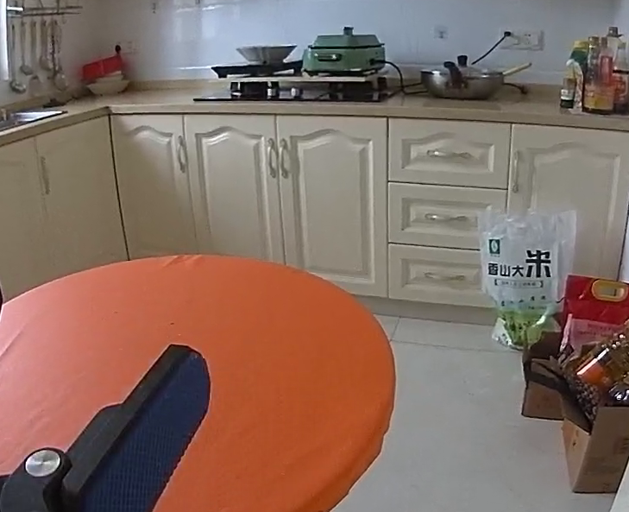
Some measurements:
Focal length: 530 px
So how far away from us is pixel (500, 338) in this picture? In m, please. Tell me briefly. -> It's roughly 1.72 m from the lens.
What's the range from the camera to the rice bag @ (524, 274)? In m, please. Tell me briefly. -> Estimated at 1.59 m.
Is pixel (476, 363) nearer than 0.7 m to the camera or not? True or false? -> False
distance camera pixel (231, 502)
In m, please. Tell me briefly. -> About 0.37 m from the camera.
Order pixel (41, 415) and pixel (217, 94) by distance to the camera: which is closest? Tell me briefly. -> Pixel (41, 415) is closer.
